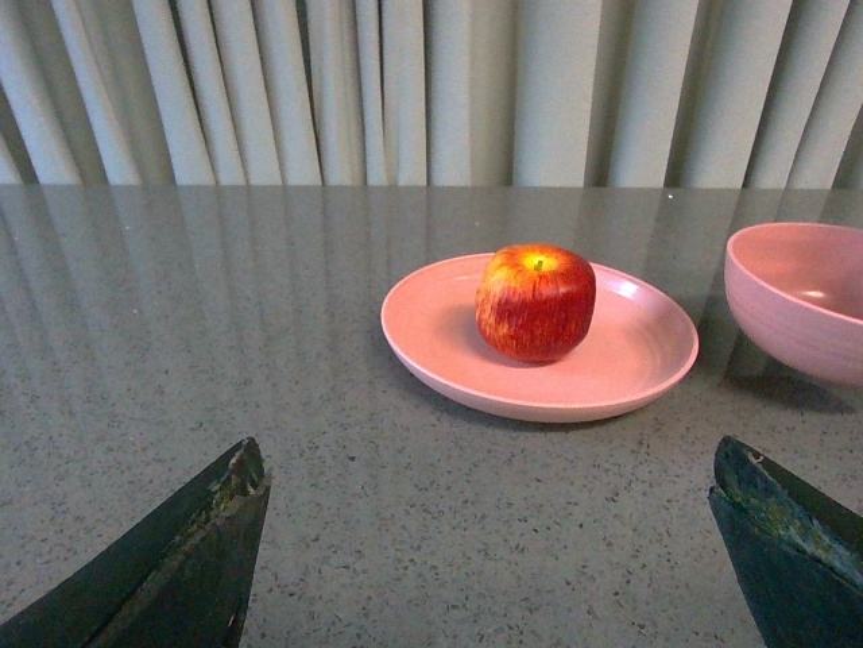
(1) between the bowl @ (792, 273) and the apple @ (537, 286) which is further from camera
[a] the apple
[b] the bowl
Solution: [b]
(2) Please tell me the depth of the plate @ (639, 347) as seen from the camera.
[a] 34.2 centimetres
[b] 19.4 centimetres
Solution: [a]
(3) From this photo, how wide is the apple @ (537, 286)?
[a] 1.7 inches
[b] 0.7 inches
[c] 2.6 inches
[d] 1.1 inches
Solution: [c]
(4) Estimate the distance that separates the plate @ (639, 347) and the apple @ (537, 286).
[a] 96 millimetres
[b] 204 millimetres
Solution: [a]
